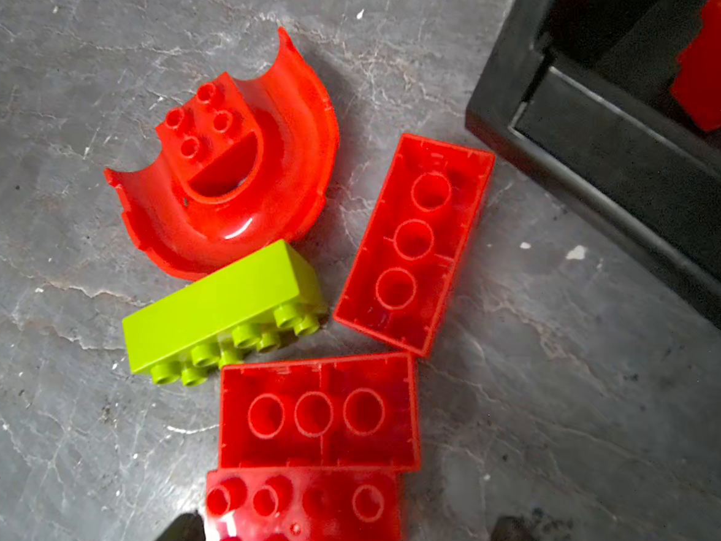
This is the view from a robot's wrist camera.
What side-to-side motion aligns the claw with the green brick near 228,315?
left: 37 mm
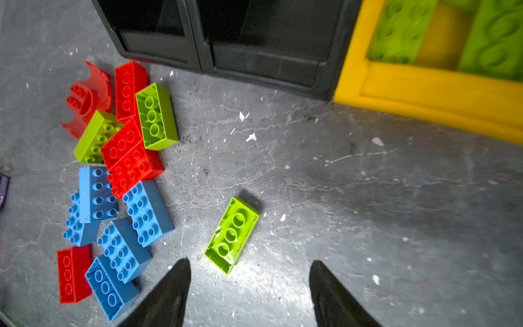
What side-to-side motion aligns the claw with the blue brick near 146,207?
left: 115 mm
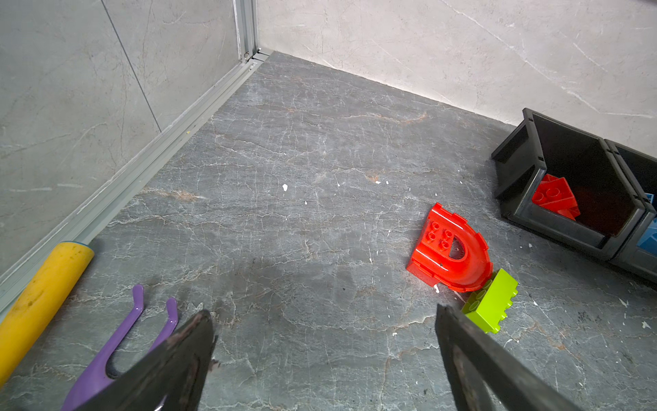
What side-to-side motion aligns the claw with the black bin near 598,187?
right: 368 mm
